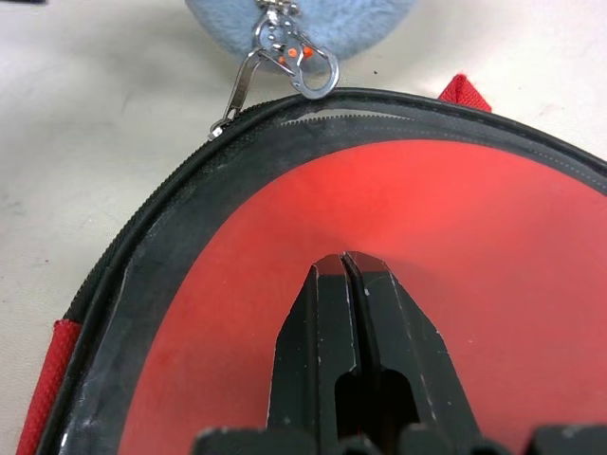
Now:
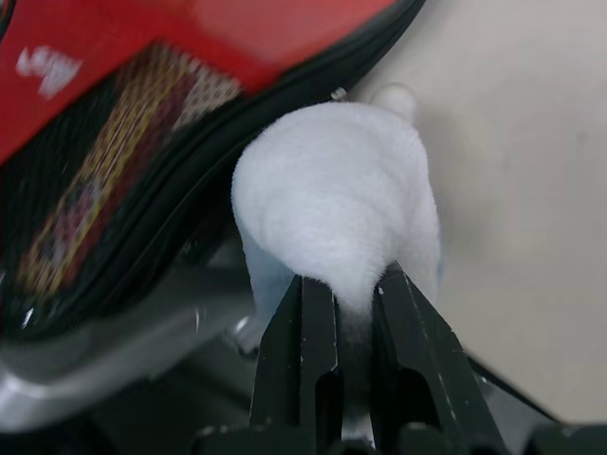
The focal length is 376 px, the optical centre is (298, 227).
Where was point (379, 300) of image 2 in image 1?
on the gripper
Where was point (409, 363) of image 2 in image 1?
on the gripper
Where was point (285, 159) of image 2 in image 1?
out of view
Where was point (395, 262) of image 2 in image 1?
on the gripper
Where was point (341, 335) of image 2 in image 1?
on the gripper
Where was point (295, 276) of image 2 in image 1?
on the gripper
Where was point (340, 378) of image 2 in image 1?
on the gripper
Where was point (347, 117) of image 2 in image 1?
out of view
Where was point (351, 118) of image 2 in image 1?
out of view
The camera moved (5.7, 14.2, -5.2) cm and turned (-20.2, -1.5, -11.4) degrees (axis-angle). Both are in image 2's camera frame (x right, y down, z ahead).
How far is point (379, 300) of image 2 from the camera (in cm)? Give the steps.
Match in image 1: it moves with the camera, so can't triangulate
Estimated depth ≈ 7.1 cm
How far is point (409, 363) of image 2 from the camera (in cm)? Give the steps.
Match in image 1: it moves with the camera, so can't triangulate
Estimated depth ≈ 6.1 cm
